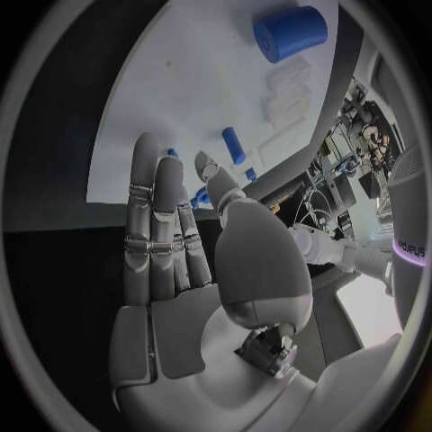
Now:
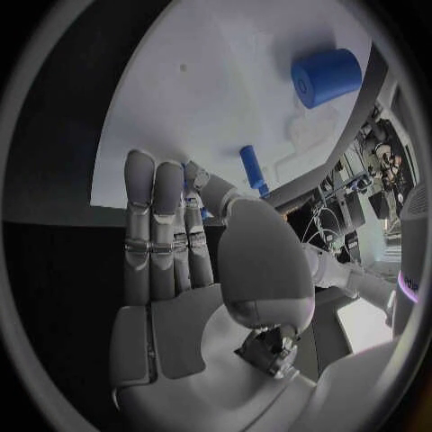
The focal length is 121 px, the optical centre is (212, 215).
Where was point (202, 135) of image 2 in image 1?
[187, 122]
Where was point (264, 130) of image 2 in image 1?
[243, 114]
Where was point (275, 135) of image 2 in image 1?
[255, 117]
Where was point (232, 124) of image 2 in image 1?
[213, 110]
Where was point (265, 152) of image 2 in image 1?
[247, 135]
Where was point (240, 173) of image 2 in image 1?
[226, 158]
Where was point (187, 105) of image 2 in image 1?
[173, 97]
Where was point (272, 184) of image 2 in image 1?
[258, 168]
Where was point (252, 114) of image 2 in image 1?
[230, 100]
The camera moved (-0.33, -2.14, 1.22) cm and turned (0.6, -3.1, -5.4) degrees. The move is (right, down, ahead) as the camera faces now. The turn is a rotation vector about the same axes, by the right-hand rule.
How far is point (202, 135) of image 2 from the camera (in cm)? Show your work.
Match in image 1: (187, 122)
Lens distortion: too large to triangulate
Estimated depth: about 11.3 cm
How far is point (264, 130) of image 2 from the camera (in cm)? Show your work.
Match in image 1: (243, 114)
Lens distortion: too large to triangulate
Estimated depth: about 12.7 cm
